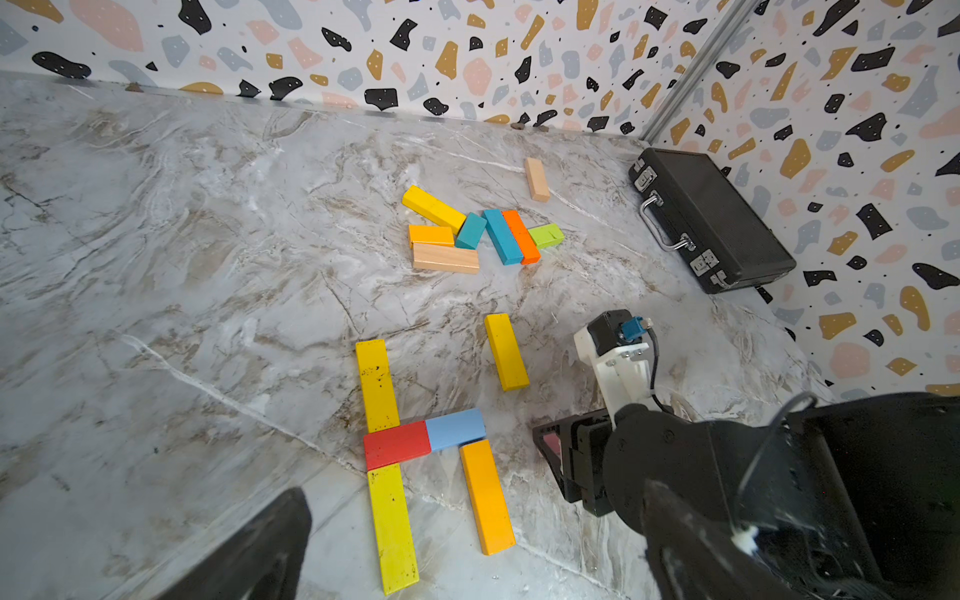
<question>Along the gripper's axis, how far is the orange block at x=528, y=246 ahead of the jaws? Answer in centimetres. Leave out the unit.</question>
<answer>42.6</answer>
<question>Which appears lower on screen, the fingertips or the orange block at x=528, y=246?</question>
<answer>the fingertips</answer>
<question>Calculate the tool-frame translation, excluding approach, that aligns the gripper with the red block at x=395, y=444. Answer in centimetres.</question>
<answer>left: 7.4, down: 16.0</answer>
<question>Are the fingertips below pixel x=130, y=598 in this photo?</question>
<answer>no</answer>
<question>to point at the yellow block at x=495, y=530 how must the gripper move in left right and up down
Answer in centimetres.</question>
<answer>right: 2.0, down: 21.9</answer>
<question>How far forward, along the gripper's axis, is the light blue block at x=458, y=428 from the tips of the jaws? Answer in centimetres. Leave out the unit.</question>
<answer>19.4</answer>
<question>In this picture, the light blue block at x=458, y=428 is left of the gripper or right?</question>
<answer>left</answer>
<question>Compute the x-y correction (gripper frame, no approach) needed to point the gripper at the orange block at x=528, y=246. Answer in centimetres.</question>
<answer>right: 8.1, down: 5.7</answer>
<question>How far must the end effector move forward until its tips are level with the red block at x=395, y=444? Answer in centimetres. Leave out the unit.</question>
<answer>16.9</answer>
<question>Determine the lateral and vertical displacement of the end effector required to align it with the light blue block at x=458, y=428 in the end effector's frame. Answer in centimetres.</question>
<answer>left: 1.6, down: 16.6</answer>
